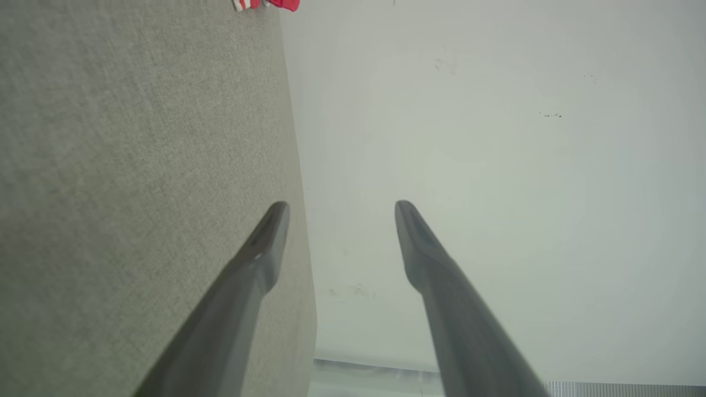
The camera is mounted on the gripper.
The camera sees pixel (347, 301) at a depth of 96.0 cm.
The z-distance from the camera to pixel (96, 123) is 11.1 cm.
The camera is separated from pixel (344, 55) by 53.0 cm.
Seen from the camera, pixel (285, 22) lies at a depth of 50.6 cm.
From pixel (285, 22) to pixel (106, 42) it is 46.8 cm.
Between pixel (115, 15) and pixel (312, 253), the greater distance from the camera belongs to pixel (312, 253).
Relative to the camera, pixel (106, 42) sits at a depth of 11.2 cm.
